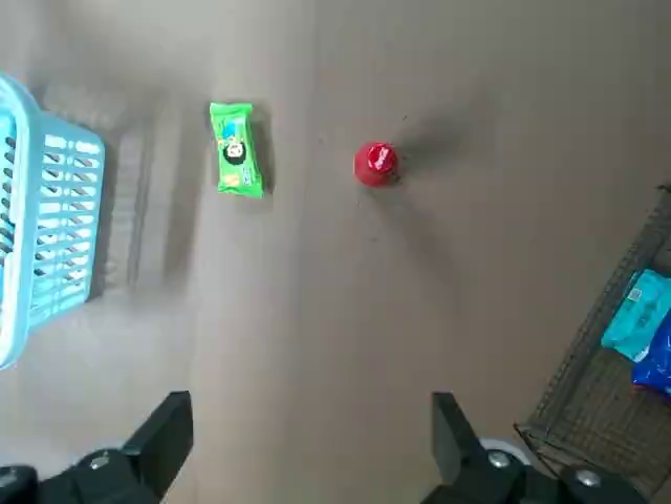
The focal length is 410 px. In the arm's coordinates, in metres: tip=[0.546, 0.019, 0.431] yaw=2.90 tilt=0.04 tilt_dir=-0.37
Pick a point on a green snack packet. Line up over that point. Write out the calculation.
Green snack packet: pixel (241, 177)
Where the gripper would land: (344, 259)
Gap right in the picture ≈ -0.135 m
Gap up in the picture ≈ 0.113 m
Picture right, in the arm's axes = (cos(yaw), sin(yaw)) = (cos(2.90), sin(2.90)) = (-0.971, 0.239)
Picture up, in the arm's axes = (-sin(yaw), cos(yaw)) = (-0.239, -0.971)
Move = gap right × picture right + gap up × picture up = -0.135 × (-0.971, 0.239) + 0.113 × (-0.239, -0.971) = (0.104, -0.142) m
New position = tip + move = (0.546, 0.019) + (0.104, -0.142) = (0.650, -0.123) m
Distance to move = √(0.104² + (-0.142)²) = 0.176 m
Already lined up (within 0.02 m)? 0.176 ≥ 0.02, so no
